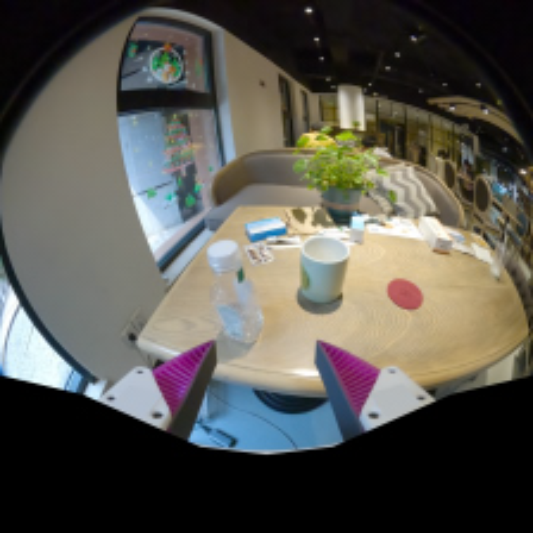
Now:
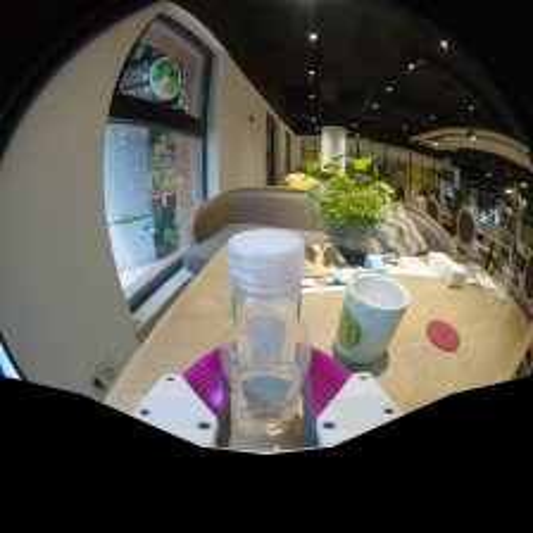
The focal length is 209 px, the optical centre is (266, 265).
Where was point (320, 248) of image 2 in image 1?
[310, 210]
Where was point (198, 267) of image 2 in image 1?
[216, 227]
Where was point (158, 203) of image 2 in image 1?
[177, 174]
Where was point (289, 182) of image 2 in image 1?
[303, 142]
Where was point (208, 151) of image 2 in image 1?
[221, 120]
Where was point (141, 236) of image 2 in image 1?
[165, 206]
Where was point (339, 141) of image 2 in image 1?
[356, 99]
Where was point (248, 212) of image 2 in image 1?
[264, 174]
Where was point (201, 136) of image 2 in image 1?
[212, 108]
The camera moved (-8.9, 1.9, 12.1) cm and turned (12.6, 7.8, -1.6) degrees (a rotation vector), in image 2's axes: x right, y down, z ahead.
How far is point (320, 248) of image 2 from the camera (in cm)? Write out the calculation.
In image 1: (310, 210)
Lens distortion: small
With the camera's turn undone = (310, 210) rotated by (-12.6, -7.8, 1.6) degrees = (281, 259)
Disparity in x = 281 - 320 = -39 px
Pixels from centre = 281 - 266 = 15 px
Depth = (focal length · move right - pixels from centre · move ahead) / disparity = (209 · (-8.9) - 15 · 12.1) / (-39) = (-1860.1 - 181.5) / (-39) = -2041.6 / (-39) = 52.3 cm
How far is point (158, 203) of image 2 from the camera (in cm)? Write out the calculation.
In image 1: (177, 174)
Lens distortion: too large to triangulate
Depth by eye ≈ 112.7 cm
